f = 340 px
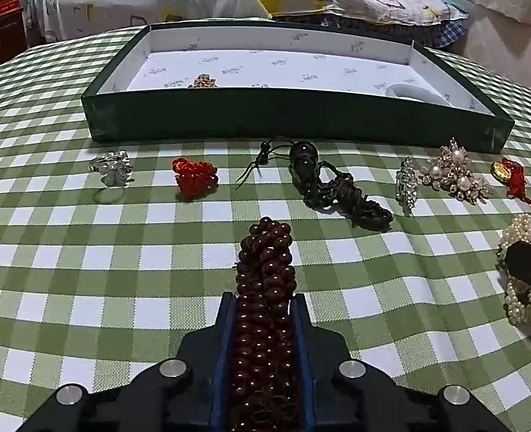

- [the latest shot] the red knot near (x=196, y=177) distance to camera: 169 mm
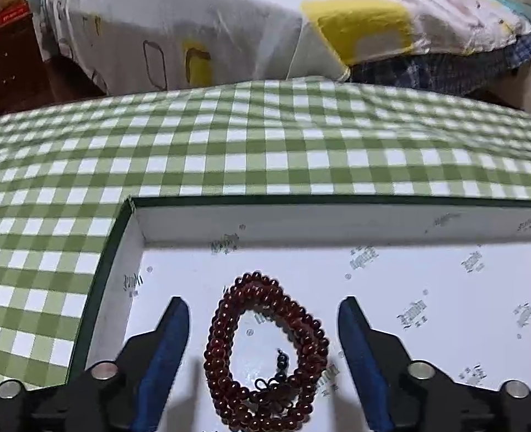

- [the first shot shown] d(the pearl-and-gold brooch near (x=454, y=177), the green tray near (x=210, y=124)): 160 mm
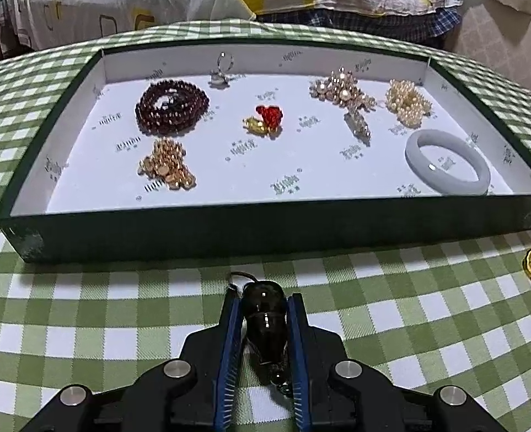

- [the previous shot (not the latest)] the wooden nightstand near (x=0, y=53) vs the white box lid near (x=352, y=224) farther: The wooden nightstand
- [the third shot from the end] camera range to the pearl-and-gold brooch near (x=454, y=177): 192 mm
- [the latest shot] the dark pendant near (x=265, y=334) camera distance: 107 mm
